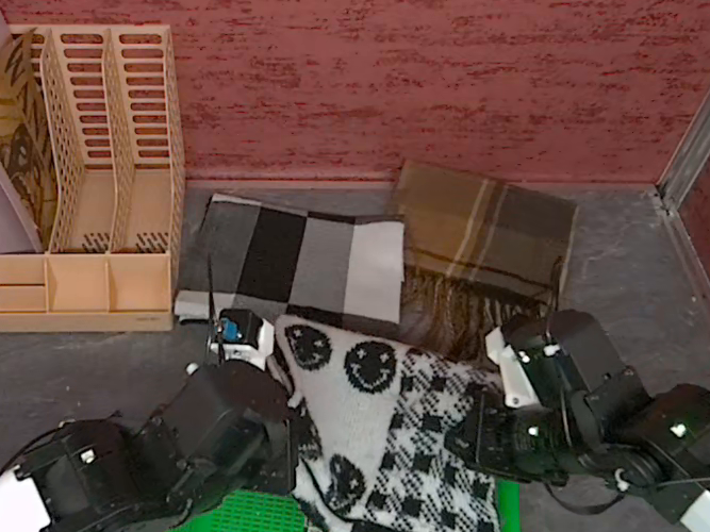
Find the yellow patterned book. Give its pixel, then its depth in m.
(14, 127), 1.012 m
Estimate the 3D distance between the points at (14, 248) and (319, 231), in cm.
43.4
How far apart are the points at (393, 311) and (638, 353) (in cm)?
33.4
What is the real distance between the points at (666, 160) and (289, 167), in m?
0.60
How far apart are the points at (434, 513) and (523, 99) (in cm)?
66.8
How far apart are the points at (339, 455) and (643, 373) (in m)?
0.49
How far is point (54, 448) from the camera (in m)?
0.50
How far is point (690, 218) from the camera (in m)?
1.25
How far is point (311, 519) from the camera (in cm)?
75.4
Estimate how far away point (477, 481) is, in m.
0.70
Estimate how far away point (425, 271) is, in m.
1.10
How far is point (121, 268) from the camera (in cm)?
102.5
